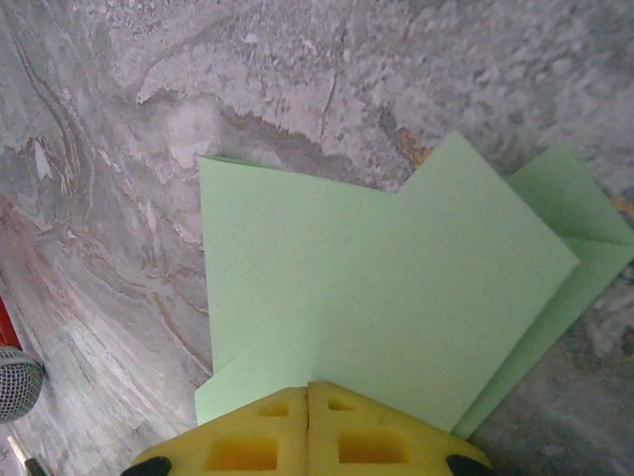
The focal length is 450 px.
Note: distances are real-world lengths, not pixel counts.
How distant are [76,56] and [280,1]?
100mm

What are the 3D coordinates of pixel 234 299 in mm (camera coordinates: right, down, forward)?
(-20, 15, 107)

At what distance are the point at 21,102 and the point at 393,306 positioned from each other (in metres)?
0.209

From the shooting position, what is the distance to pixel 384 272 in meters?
0.072

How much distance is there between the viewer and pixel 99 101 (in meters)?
0.138

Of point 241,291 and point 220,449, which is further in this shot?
point 241,291

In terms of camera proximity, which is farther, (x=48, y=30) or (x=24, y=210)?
(x=24, y=210)

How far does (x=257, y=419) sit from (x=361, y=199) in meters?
0.041

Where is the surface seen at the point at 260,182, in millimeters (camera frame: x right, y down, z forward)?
(-11, -11, 90)

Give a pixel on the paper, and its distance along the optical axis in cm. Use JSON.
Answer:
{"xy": [394, 295], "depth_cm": 7.1}

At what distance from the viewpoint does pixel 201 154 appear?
104 mm

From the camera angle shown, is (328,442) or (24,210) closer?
(328,442)

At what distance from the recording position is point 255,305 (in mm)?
101

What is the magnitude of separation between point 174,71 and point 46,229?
0.160m

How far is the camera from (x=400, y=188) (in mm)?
68

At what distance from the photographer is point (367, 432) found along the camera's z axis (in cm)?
7.1

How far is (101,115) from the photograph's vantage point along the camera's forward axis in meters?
0.139

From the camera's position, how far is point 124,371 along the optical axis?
18.6cm
